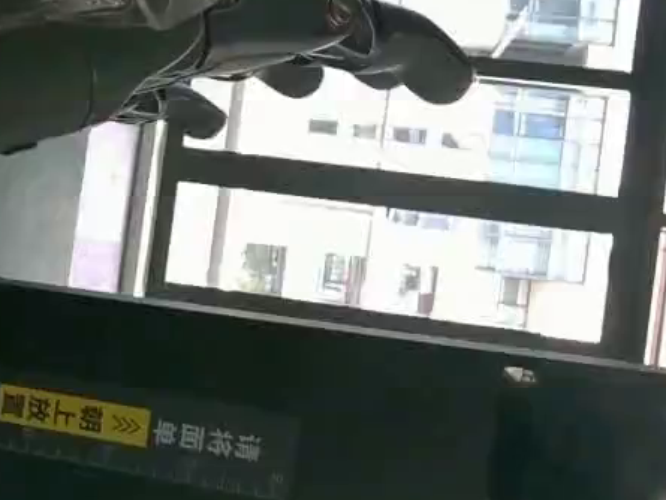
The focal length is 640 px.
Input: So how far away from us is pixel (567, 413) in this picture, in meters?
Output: Approx. 0.32 meters
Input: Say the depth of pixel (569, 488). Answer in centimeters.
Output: Approx. 32 centimeters
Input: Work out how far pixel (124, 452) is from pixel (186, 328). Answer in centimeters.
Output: Approx. 7 centimeters
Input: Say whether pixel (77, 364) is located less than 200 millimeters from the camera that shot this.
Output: No
